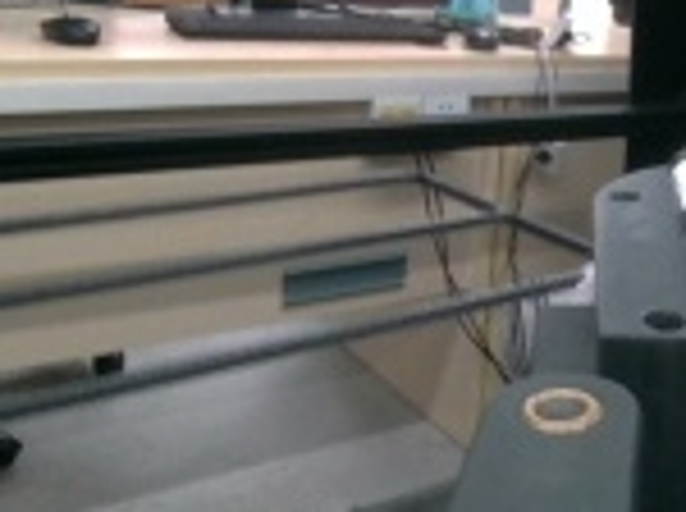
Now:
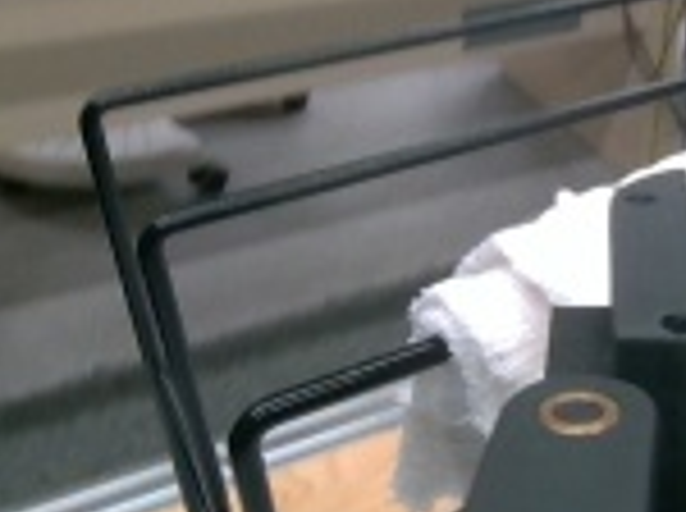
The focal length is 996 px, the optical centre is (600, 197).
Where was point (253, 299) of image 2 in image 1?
out of view
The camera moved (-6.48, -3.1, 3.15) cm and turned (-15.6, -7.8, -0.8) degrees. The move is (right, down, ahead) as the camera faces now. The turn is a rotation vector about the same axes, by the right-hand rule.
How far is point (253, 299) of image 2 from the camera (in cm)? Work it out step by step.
In image 1: out of view, so can't triangulate
Depth ~ 153.1 cm
